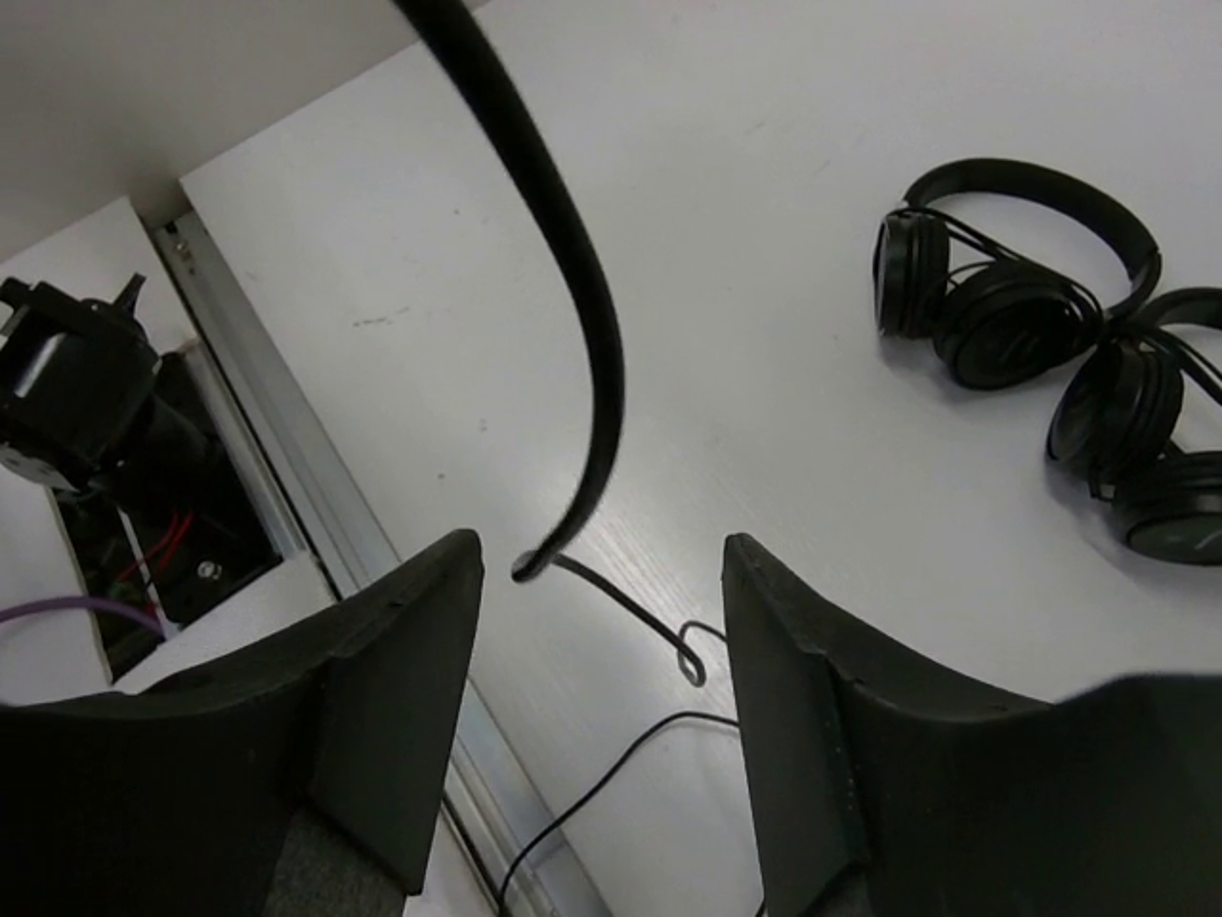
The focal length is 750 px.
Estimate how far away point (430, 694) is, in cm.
11.0
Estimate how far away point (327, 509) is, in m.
0.455
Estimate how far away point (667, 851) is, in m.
0.340
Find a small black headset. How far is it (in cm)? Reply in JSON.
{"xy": [1016, 319], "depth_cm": 37.5}
